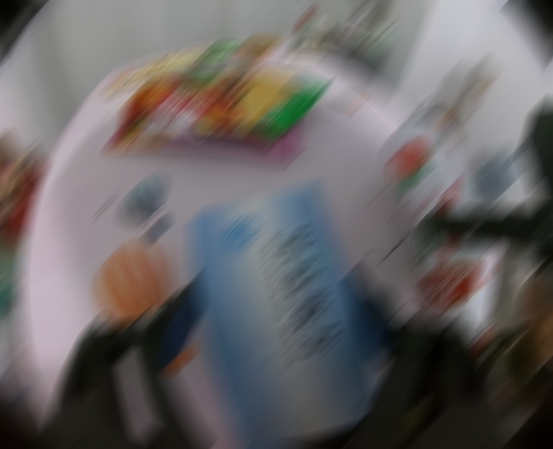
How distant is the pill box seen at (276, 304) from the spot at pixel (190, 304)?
About 3.9cm apart.

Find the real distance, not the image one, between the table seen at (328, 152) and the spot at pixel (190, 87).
Around 14.9cm.

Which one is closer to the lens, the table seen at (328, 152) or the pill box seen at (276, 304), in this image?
Looks like the pill box.

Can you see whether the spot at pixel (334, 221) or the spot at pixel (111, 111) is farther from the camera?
The spot at pixel (111, 111), it's more distant.

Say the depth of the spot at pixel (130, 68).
33.8cm or so.

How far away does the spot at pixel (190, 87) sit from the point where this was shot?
Estimated at 15.4cm.

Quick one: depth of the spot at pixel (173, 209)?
15.0cm.

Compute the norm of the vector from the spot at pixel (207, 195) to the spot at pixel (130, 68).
Straight line: 53.1cm.

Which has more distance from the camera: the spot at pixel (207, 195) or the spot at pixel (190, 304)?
Farther: the spot at pixel (207, 195)

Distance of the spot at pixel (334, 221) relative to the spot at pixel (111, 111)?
Straight line: 35.2cm.

